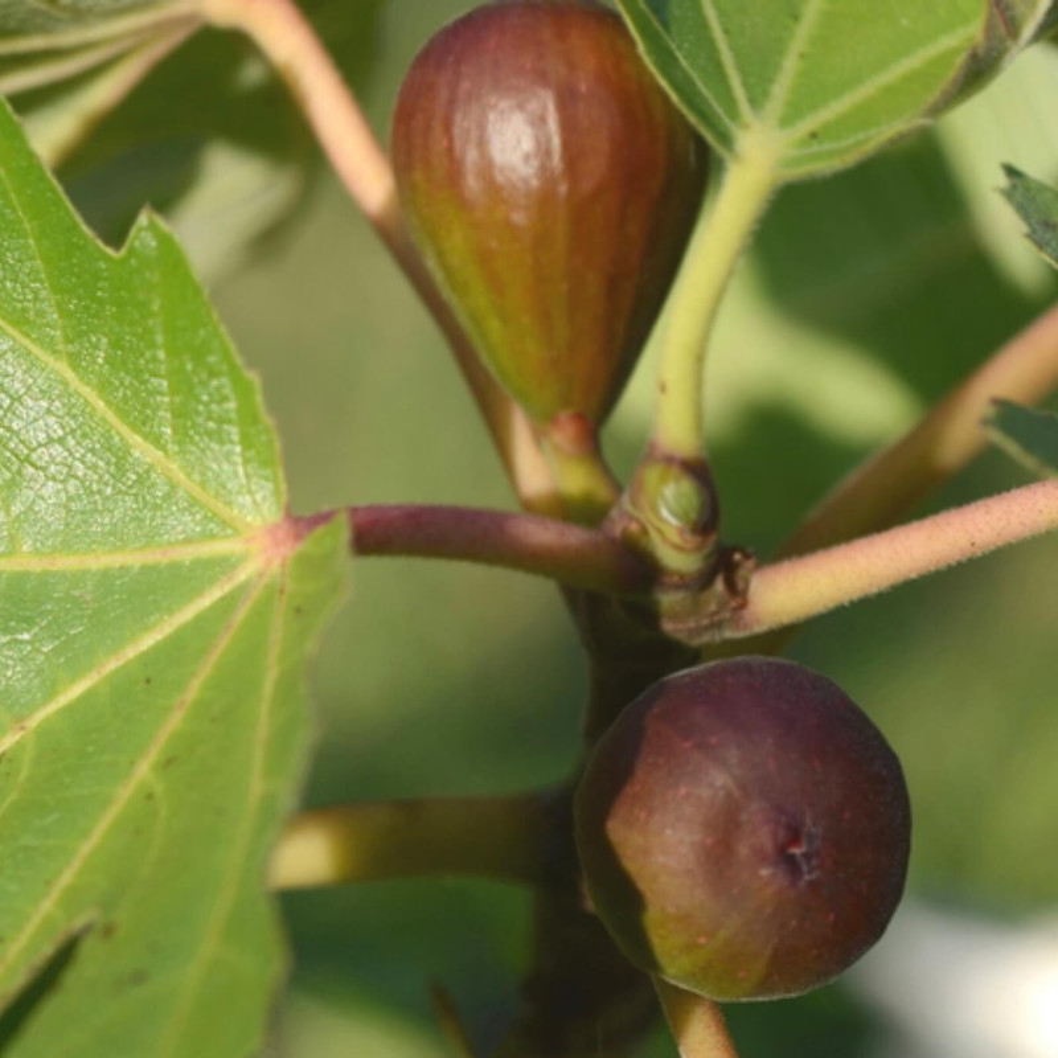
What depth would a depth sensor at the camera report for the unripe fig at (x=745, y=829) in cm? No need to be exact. About 30cm.
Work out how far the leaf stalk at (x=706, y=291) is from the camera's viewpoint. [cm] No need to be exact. About 35cm.
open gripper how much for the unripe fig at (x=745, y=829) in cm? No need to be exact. About 4cm.
